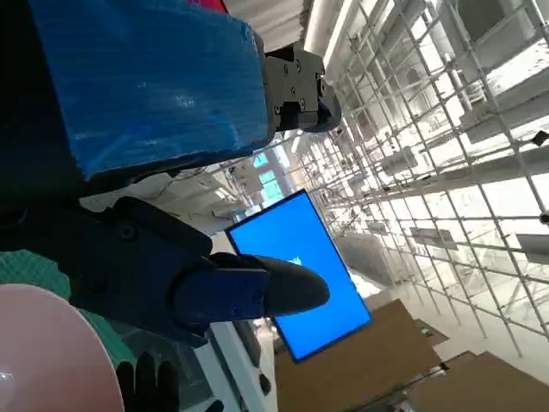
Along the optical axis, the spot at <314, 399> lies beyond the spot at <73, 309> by 3.26 meters.
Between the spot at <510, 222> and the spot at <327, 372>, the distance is 2.36 meters.
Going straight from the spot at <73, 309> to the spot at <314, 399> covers 3.82 meters.
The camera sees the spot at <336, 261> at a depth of 1.34 meters.
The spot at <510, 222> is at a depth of 3.24 meters.
